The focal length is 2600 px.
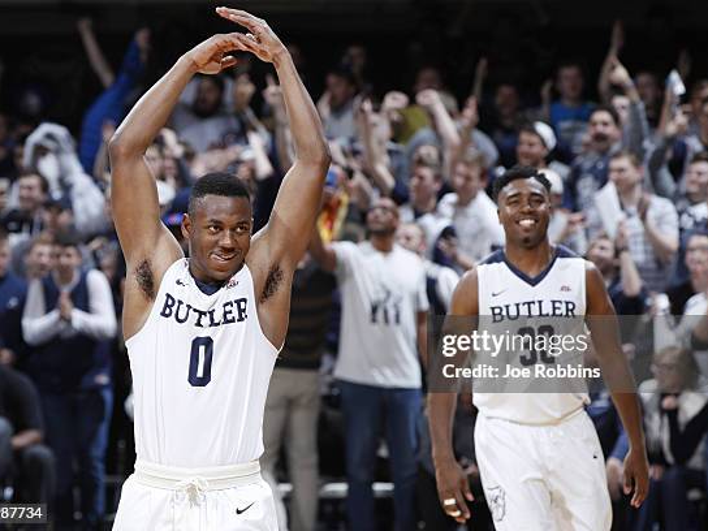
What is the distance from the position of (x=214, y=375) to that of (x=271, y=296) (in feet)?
1.54

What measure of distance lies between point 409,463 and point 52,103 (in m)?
9.36

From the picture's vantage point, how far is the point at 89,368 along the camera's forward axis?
17.3 metres

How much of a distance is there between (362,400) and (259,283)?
7.42 meters

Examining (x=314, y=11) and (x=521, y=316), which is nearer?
(x=521, y=316)

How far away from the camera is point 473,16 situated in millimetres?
23481

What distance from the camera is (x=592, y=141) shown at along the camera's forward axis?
730 inches

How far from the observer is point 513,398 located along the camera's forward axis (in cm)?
1130

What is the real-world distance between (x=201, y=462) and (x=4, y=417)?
8483 mm

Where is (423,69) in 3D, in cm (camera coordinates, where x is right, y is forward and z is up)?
(57, 2145, 161)

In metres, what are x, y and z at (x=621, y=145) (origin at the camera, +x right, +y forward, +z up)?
(1.92, 18.65, 0.86)

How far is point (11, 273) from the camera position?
18268 mm

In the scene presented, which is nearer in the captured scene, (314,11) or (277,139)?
(277,139)

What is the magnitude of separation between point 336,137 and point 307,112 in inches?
458

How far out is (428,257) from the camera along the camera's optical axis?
17692mm

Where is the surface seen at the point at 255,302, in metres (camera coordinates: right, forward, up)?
(-0.33, 8.70, -0.12)

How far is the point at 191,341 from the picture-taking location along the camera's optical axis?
8.48 m

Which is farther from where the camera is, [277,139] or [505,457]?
[277,139]

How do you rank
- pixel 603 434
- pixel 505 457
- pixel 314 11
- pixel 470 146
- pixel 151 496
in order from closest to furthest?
pixel 151 496
pixel 505 457
pixel 603 434
pixel 470 146
pixel 314 11

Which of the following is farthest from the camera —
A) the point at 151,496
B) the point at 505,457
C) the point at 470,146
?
the point at 470,146

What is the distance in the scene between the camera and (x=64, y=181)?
2023 cm

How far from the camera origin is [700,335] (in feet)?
50.2

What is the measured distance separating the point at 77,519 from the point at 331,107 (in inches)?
200
